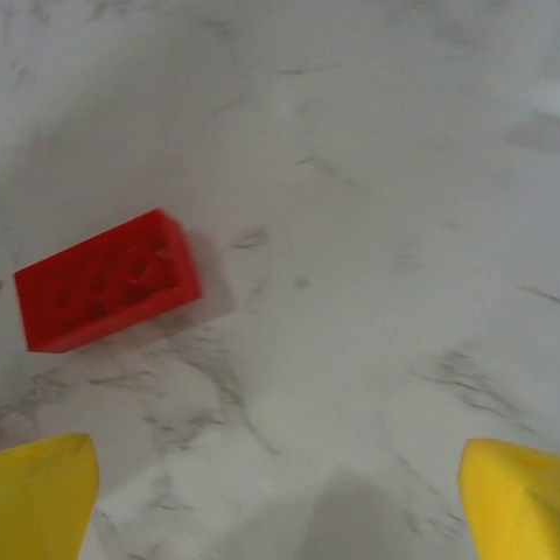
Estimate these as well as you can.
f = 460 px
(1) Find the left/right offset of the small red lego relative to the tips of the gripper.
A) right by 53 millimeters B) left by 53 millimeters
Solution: B
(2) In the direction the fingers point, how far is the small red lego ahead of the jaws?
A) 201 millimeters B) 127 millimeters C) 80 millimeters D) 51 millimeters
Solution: C
